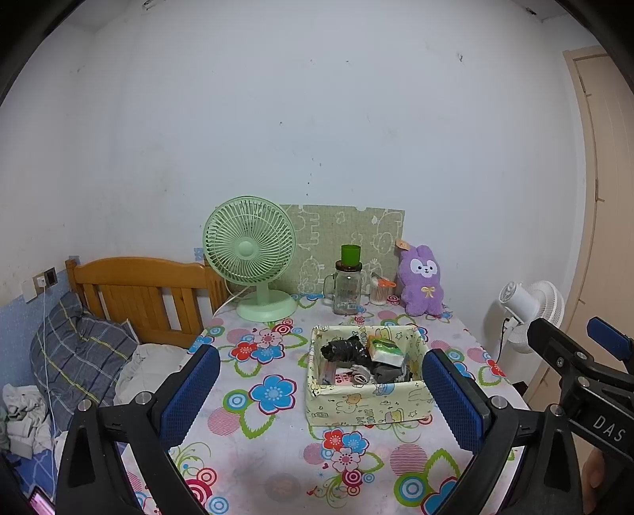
Operator: Looking at this photo, what's the depth of the spot at pixel column 458, row 219?
Robot: About 709 mm
Operator: Which is farther out, the spot at pixel column 190, row 392 or the spot at pixel column 323, row 94?
Robot: The spot at pixel column 323, row 94
Operator: How far apart, point to point, are the spot at pixel column 318, row 358 and the spot at pixel column 361, row 483?
Robot: About 213 mm
